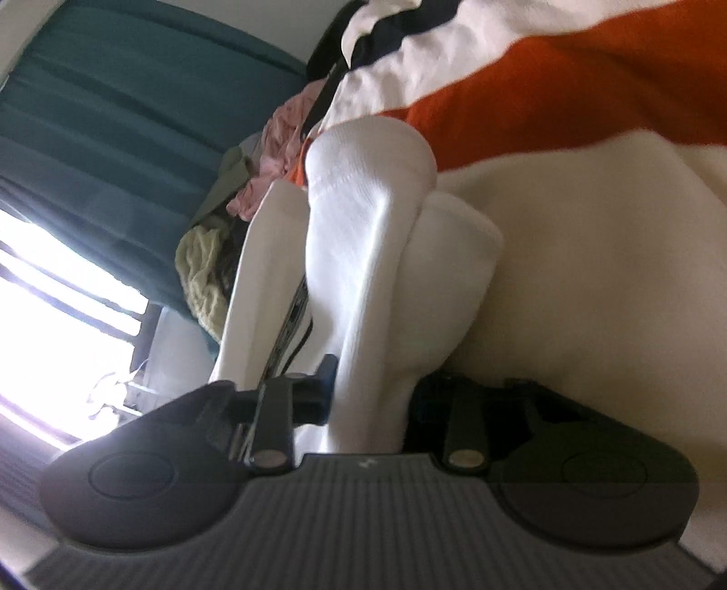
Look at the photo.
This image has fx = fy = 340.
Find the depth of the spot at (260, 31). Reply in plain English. About 128.0 centimetres.
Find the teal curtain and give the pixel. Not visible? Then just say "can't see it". (113, 113)
